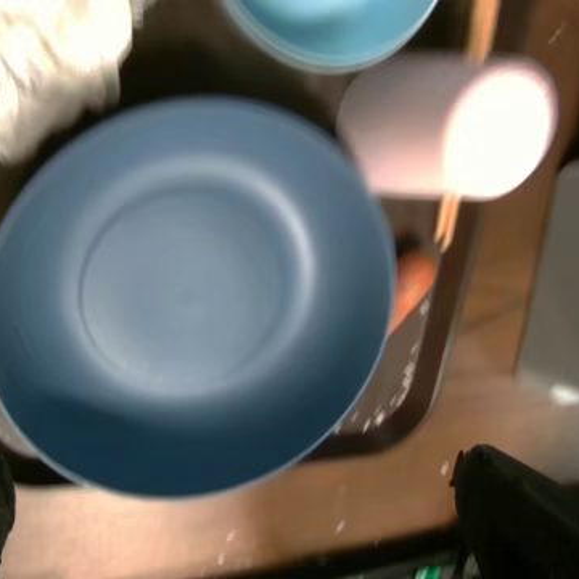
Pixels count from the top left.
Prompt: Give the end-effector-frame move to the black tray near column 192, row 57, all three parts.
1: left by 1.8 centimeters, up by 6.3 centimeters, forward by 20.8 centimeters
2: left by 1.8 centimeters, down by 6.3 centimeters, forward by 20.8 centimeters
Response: 1: left by 1.8 centimeters, up by 6.3 centimeters, forward by 20.8 centimeters

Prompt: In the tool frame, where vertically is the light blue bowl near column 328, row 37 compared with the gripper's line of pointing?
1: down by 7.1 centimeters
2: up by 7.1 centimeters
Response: 2: up by 7.1 centimeters

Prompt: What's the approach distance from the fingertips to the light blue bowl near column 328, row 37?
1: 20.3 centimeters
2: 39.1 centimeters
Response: 1: 20.3 centimeters

